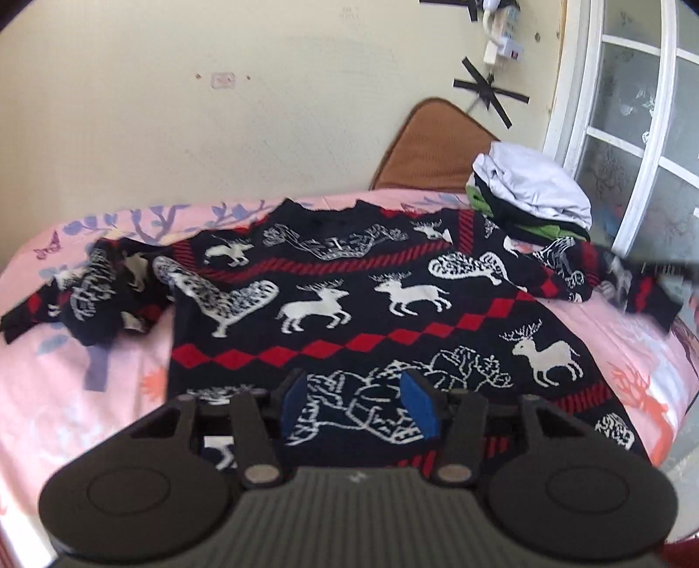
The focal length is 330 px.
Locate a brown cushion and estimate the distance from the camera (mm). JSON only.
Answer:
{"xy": [432, 144], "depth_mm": 557}

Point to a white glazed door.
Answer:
[633, 122]

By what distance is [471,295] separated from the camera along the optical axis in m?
0.31

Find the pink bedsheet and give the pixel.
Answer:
[78,393]

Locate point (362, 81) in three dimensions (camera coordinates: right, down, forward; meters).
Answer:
(0.006, -0.362, 0.452)

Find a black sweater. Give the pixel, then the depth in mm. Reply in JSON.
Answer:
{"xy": [349, 306], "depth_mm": 290}

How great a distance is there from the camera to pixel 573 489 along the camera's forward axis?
4.6 centimetres

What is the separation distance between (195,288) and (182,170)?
0.29 meters

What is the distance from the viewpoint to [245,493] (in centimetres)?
5.1

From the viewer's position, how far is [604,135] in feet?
1.75

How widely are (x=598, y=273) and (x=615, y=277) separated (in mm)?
30

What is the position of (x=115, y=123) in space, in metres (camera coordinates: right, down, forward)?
(-0.379, -0.273, 0.339)

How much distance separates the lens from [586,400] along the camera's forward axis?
21.4 centimetres

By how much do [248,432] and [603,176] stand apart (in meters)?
0.86

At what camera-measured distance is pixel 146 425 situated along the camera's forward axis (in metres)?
0.07

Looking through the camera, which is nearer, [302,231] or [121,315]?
[121,315]

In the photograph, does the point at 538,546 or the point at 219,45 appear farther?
the point at 219,45

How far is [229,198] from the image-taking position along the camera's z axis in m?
0.50

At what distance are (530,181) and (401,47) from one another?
317 millimetres

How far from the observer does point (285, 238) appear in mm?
381

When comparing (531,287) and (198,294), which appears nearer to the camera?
(198,294)
